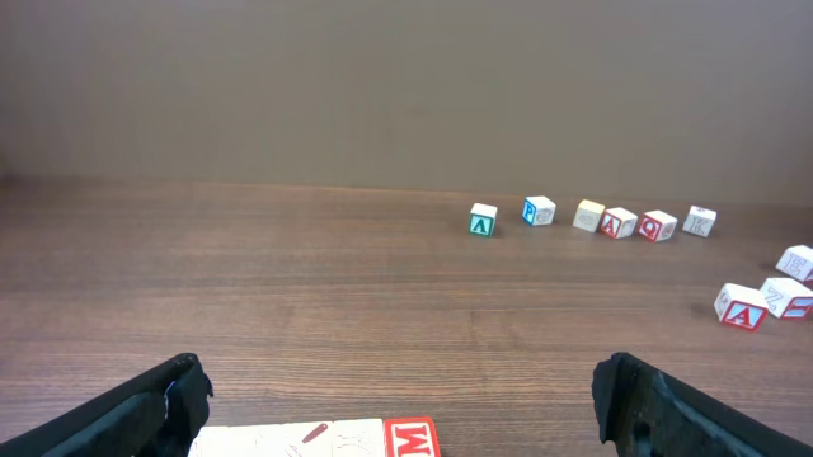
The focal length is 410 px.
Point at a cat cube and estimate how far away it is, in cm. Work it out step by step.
Location: (789, 297)
Opposite edges: (786, 278), (786, 319)
Apparent size = 319 - 278 = 41 px
Actual size ≈ 4.0 cm
Distance = focal length * actual size / apparent size = 410 * 4.0 / 41 = 40.0 cm
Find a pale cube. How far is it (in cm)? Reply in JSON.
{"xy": [701, 217], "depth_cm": 54.5}
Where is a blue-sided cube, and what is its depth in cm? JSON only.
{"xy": [484, 213], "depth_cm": 50.1}
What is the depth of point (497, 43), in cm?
52.6
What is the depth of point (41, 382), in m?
0.286
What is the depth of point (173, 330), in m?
0.337
